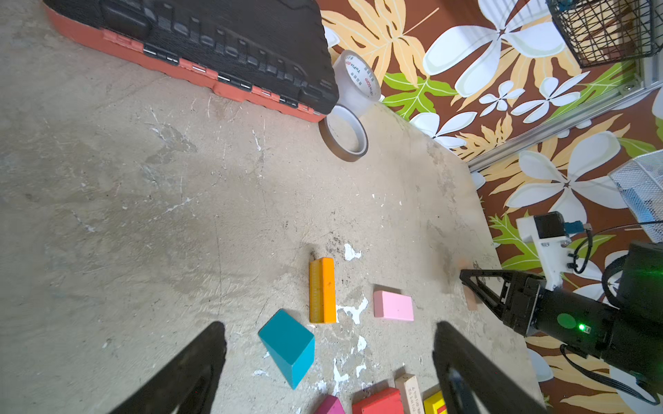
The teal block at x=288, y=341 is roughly 3.7 centimetres across.
